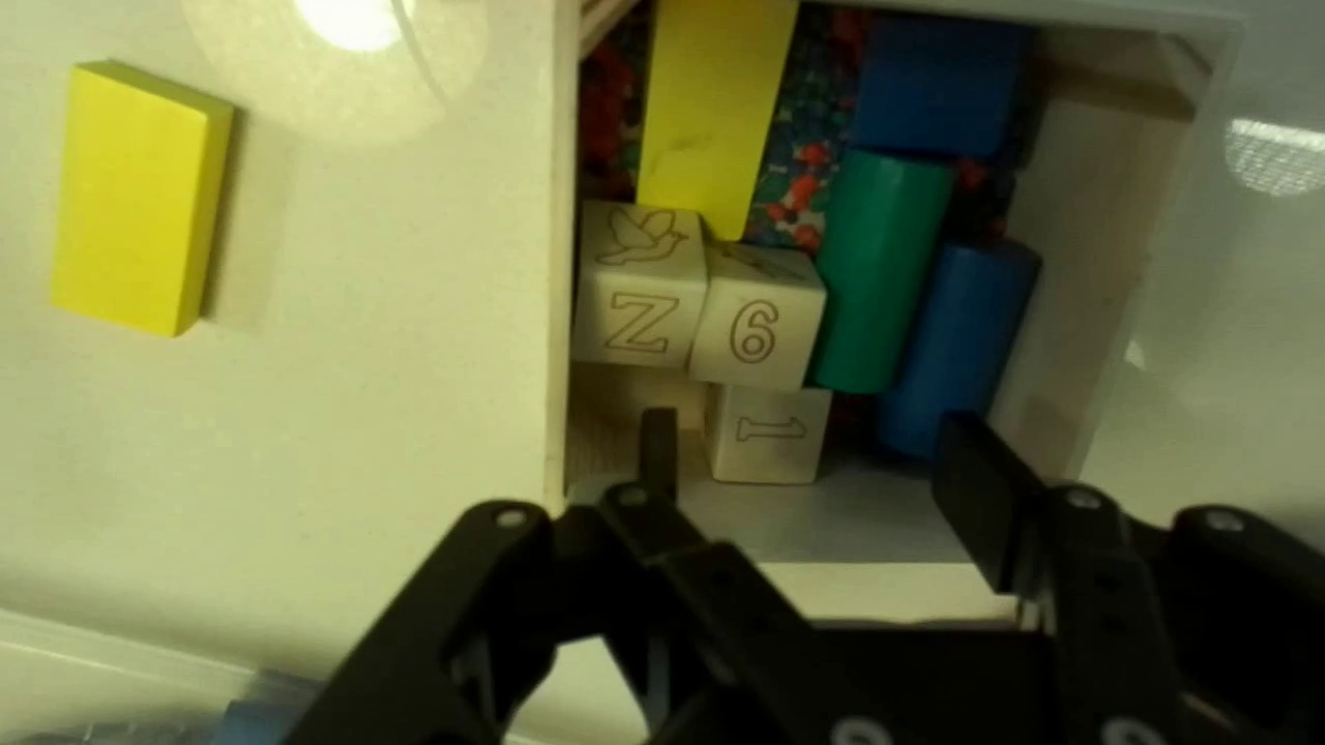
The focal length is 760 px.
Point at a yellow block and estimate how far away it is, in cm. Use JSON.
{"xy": [134, 201], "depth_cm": 17.9}
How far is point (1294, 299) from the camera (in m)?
0.242
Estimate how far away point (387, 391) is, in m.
0.222
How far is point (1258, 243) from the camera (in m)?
0.232
